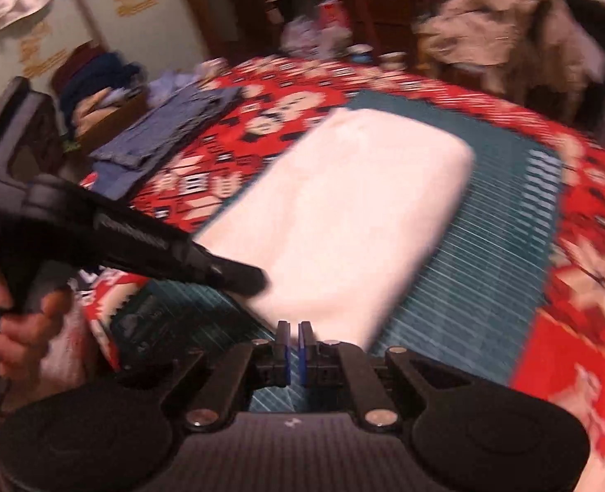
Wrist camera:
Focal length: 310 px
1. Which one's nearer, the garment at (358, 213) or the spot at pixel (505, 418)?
Going with the spot at pixel (505, 418).
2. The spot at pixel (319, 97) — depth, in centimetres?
Somewhere near 43.2 cm.
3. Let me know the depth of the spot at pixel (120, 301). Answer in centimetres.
The camera is 26.9 cm from the spot at pixel (120, 301).
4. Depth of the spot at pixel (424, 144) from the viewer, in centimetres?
Maybe 24.8 cm.
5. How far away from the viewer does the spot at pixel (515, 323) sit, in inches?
7.2 in.
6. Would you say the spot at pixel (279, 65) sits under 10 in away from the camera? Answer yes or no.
No.
